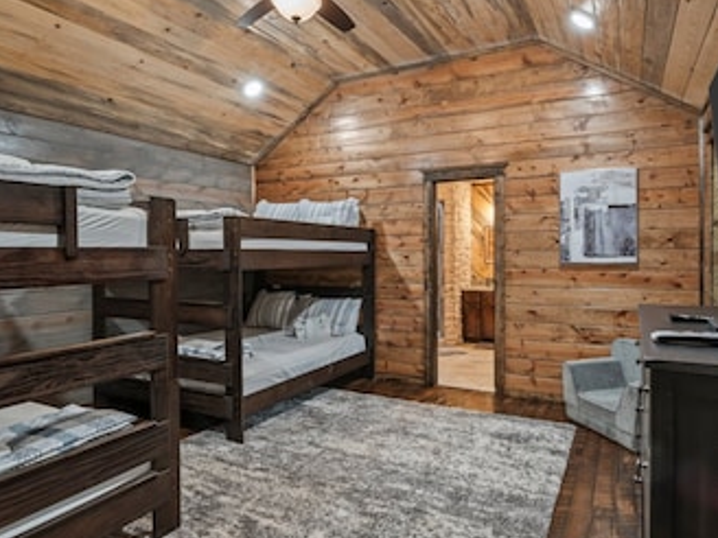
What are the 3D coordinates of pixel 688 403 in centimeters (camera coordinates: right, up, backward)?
(80, -32, -128)

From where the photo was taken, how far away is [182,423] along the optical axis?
12.5ft

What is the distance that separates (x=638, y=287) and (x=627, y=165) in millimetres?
929

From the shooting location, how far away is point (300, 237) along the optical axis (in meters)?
4.01

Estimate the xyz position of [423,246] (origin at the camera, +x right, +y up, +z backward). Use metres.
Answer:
(0.59, 0.22, -4.79)

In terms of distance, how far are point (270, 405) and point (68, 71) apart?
2597 millimetres

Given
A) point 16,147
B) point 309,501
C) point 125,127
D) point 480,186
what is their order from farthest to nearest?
point 480,186
point 125,127
point 16,147
point 309,501

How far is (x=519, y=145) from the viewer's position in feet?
14.2

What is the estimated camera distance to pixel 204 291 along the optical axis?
16.3ft

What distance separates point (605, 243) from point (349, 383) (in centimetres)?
249

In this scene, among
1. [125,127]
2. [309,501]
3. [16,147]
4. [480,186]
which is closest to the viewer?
[309,501]

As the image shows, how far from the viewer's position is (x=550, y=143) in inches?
166

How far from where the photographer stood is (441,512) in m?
2.49

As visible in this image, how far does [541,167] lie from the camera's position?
14.0 feet

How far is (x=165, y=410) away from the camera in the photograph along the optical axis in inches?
88.7

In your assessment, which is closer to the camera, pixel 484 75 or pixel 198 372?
pixel 198 372

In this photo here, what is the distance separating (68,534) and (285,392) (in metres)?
1.99

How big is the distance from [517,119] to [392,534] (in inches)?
132

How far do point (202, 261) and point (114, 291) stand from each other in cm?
125

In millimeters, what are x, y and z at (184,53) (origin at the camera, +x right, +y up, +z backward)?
(-1244, 1551, -3725)

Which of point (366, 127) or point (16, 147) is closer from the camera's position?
point (16, 147)

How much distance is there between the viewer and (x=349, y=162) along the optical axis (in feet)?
16.7

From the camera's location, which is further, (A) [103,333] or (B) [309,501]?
(A) [103,333]
